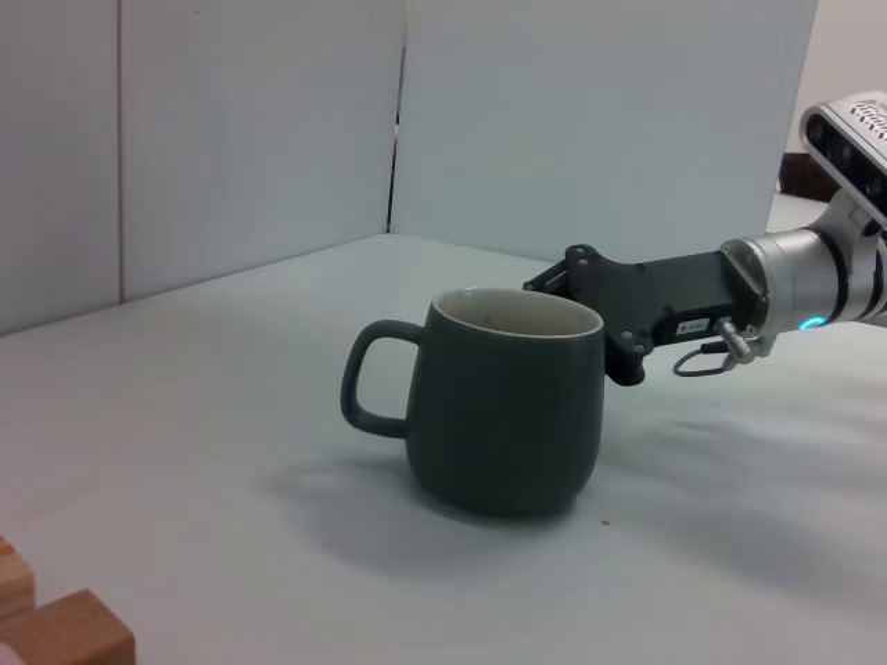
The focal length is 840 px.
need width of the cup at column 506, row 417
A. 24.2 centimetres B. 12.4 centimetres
B.
